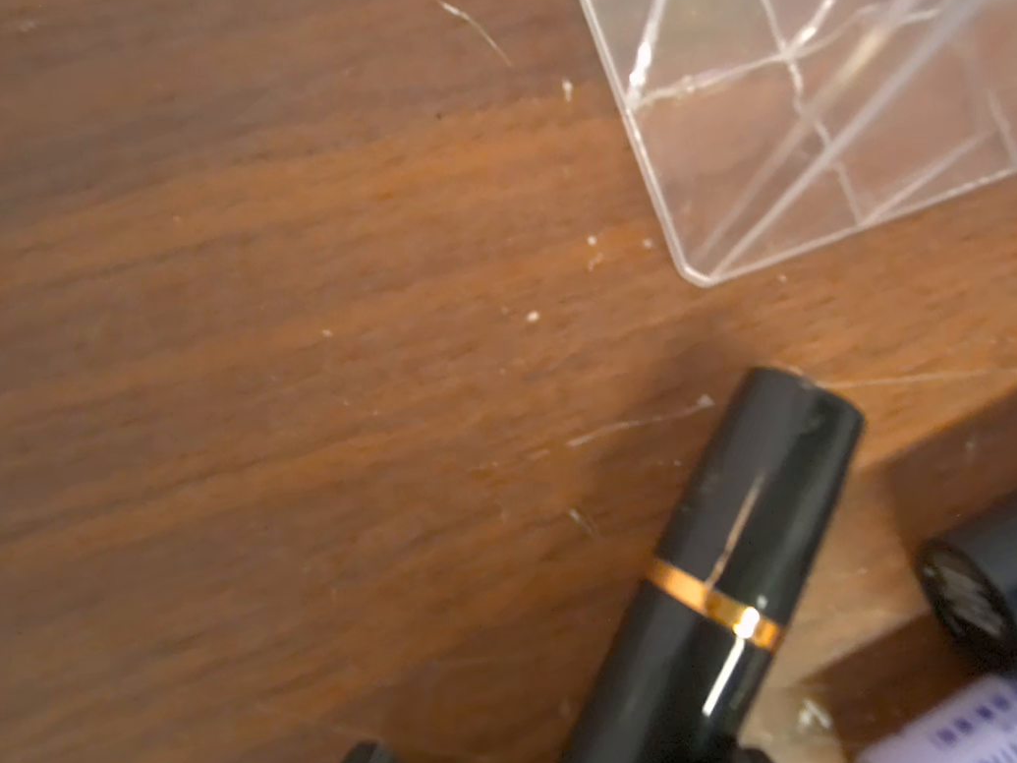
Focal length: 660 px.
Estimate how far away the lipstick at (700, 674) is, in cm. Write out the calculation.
Actual size ≈ 1.9 cm
Opposite edges: (616, 636), (752, 698)
Size in the image = √((752 − 616)² + (698 − 636)²) = 149 px
Distance from the camera = focal length × actual size ÷ size in the image = 660 × 1.9 ÷ 149 = 8.4 cm
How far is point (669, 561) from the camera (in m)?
0.09
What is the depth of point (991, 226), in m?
0.11
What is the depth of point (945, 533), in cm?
9.8
